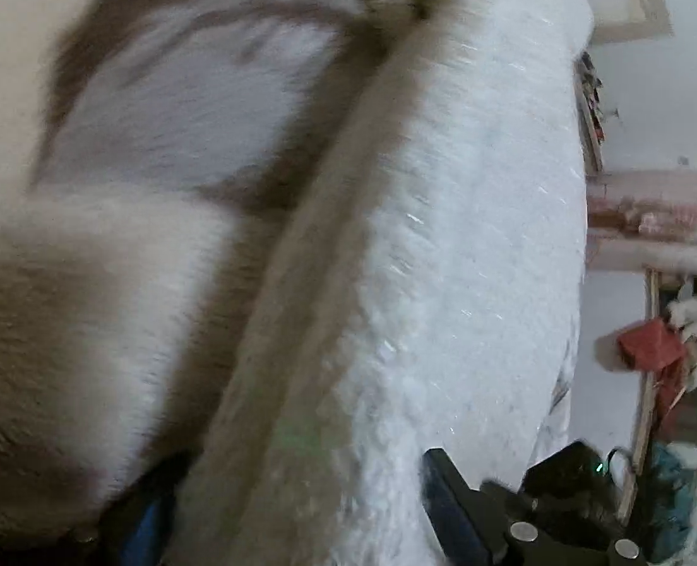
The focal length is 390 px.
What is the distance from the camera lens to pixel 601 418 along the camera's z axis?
113.1cm

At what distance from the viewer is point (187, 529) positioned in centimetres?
7.6

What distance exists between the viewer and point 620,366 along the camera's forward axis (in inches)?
46.72

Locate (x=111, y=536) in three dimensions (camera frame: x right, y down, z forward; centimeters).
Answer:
(-4.8, 5.0, 5.5)

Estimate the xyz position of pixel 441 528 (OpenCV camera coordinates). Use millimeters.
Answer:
(25, 59, 80)

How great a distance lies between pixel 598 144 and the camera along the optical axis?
55.32 inches

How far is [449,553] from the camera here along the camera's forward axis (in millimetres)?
75

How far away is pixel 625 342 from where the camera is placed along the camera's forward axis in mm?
1181

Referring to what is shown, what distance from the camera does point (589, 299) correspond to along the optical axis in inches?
55.98

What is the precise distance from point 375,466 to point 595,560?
0.064 metres

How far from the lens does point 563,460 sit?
21.9 cm

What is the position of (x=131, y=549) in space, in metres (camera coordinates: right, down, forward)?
(-0.043, 0.052, 0.055)

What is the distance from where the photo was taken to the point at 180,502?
79 mm
